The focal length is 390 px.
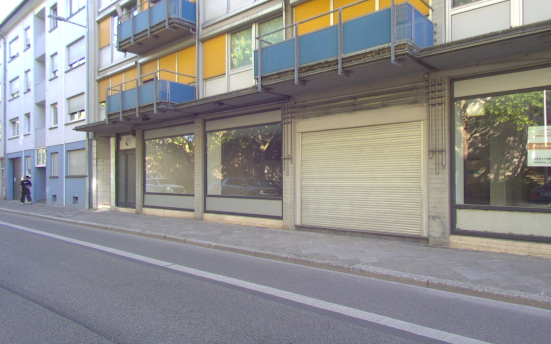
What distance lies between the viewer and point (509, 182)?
38.9 ft

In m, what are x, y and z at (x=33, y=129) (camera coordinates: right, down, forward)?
(-15.45, -2.61, 24.73)

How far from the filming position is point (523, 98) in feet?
24.9

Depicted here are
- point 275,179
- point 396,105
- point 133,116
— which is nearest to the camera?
point 396,105

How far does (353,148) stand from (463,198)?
263cm

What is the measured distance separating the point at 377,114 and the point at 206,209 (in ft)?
22.1

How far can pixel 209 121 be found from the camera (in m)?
12.9

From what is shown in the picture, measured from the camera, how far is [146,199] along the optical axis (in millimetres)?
15543

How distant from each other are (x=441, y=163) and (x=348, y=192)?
7.54 feet

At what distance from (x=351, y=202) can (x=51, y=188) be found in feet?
64.9

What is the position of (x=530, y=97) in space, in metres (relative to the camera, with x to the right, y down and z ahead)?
(4.98, -1.42, 7.56)

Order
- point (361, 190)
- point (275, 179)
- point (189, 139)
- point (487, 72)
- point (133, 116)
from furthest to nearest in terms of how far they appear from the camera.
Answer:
1. point (275, 179)
2. point (189, 139)
3. point (133, 116)
4. point (361, 190)
5. point (487, 72)

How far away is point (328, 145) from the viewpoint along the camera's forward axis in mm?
9834

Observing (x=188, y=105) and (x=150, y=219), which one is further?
(x=150, y=219)

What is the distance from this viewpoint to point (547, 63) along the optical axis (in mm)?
6747

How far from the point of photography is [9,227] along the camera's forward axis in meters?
13.3

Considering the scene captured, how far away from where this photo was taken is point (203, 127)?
517 inches

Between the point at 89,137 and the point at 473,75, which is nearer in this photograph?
the point at 473,75

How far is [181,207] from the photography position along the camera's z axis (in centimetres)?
1394

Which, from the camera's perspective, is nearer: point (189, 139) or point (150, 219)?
point (150, 219)

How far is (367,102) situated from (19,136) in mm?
26395

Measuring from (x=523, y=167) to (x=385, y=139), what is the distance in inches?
310

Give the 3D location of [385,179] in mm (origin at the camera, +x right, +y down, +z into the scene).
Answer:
(2489, 177, 8798)
